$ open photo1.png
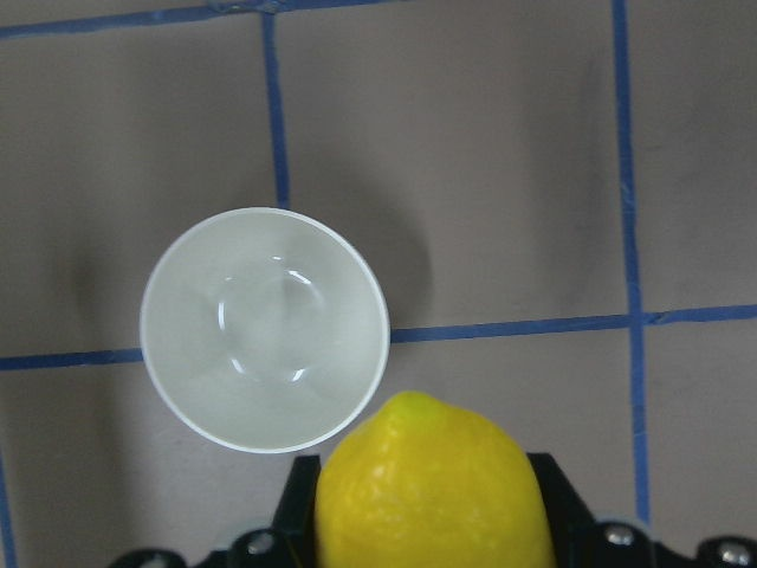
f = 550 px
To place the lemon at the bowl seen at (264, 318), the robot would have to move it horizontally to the left in the image.
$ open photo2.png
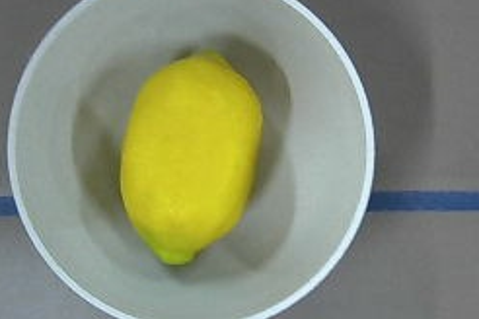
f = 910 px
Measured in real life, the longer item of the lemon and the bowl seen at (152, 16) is the bowl.
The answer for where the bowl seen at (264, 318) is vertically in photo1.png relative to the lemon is up.
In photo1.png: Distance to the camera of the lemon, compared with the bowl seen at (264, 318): closer.
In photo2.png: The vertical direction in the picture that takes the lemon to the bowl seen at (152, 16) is up.
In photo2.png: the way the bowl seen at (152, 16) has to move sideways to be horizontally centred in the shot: right.
